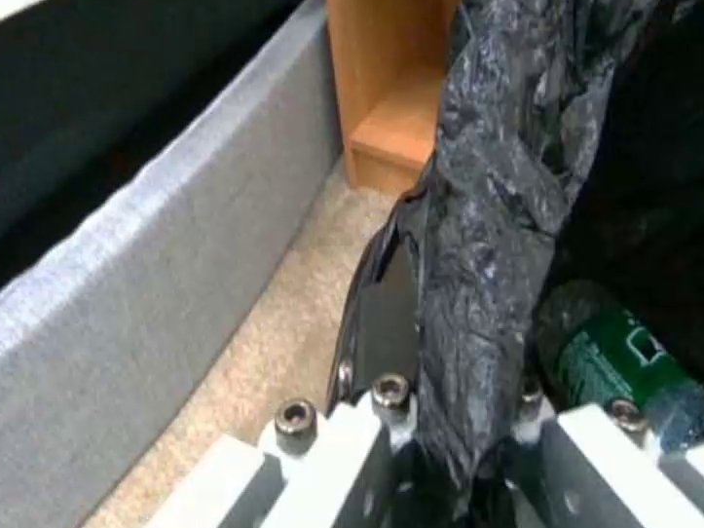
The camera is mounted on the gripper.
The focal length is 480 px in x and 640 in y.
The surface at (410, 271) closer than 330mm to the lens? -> Yes.
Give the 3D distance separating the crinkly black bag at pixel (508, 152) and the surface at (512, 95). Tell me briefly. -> Approximately 9mm.
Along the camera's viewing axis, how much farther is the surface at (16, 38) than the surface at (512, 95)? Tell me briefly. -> Around 287mm deeper.
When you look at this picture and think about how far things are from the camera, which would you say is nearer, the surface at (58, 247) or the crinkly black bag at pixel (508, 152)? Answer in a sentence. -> Pretty sure it's the crinkly black bag at pixel (508, 152).
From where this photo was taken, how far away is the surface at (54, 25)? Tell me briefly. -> Close to 398mm.
